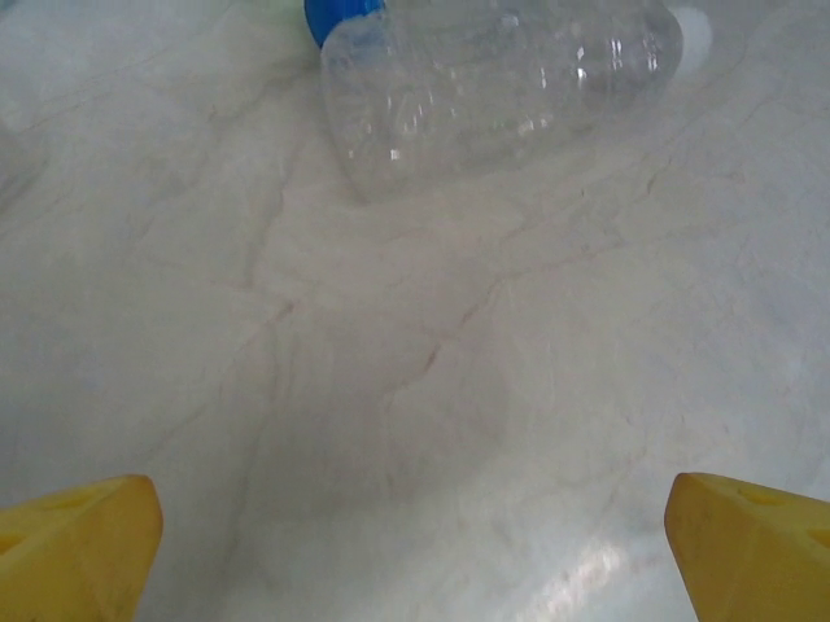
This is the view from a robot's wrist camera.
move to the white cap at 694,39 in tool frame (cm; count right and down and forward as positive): [+11.8, -8.3, +16.8]
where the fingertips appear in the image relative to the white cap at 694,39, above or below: below
